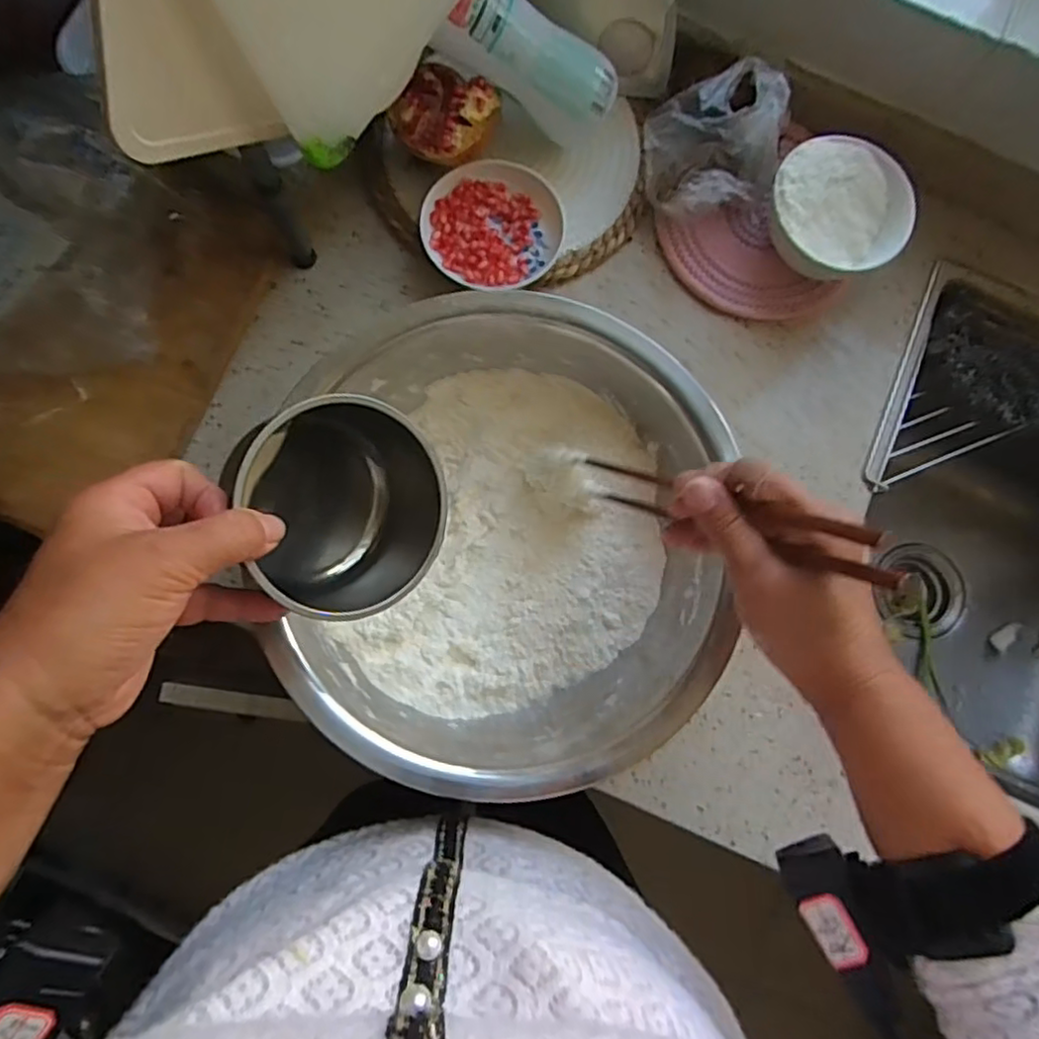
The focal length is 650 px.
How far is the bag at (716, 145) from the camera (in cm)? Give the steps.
Edge pixels: (742, 58), (742, 204)
Actual size ≈ 11.9 cm
Size in the image = 204 − 58 = 146 px
Depth = focal length × actual size / size in the image = 650 × 11.9 / 146 = 53.0 cm
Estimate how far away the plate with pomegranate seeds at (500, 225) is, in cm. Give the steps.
Edge pixels: (418, 225), (564, 225)
Actual size ≈ 12.0 cm
Size in the image = 564 − 418 = 146 px
Depth = focal length × actual size / size in the image = 650 × 12.0 / 146 = 53.4 cm
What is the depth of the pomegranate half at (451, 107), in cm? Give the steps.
Edge pixels: (479, 77), (421, 160)
Actual size ≈ 8.0 cm
Size in the image = √((479 − 421)² + (160 − 77)²) = 101 px
Depth = focal length × actual size / size in the image = 650 × 8.0 / 101 = 51.5 cm
